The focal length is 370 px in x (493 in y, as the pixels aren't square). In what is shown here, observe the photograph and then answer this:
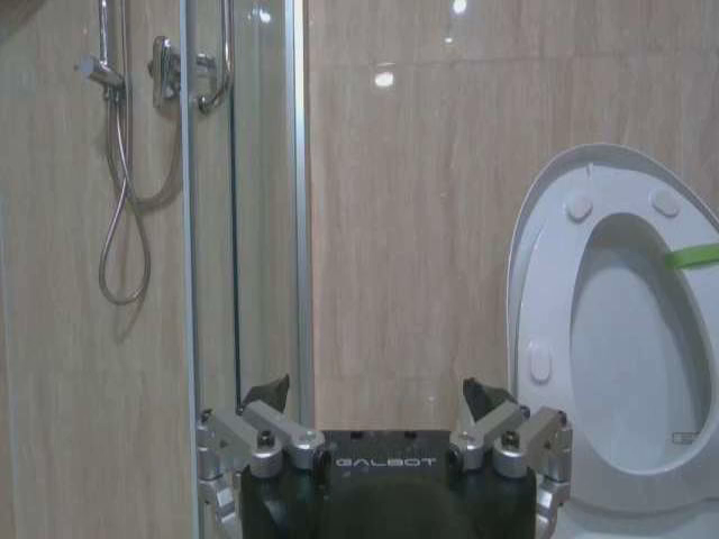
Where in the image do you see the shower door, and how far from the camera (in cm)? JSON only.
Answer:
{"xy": [242, 202], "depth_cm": 55.6}

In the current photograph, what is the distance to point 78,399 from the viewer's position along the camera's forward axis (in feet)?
3.12

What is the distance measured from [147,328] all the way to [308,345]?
1.418 feet

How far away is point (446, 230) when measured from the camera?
2.897 ft

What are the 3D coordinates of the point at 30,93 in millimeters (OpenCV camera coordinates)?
(-884, -358, 992)

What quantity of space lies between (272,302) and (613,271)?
0.63 m

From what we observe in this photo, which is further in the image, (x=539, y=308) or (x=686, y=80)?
(x=686, y=80)

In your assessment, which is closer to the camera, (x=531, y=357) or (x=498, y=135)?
(x=531, y=357)

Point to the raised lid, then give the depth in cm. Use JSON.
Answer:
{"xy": [612, 327], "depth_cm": 62.0}

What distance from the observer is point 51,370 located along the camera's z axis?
0.97 meters

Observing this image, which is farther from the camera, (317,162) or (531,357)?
(317,162)

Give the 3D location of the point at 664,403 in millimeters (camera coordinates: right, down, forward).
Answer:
(496, 161, 588)

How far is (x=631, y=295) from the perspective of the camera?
613mm

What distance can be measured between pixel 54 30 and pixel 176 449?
0.90 meters

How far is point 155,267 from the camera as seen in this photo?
3.144 ft

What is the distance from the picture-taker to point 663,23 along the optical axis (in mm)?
837

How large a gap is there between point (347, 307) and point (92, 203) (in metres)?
0.71

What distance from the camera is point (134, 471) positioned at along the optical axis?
95.0 cm

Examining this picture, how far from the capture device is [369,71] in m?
0.92
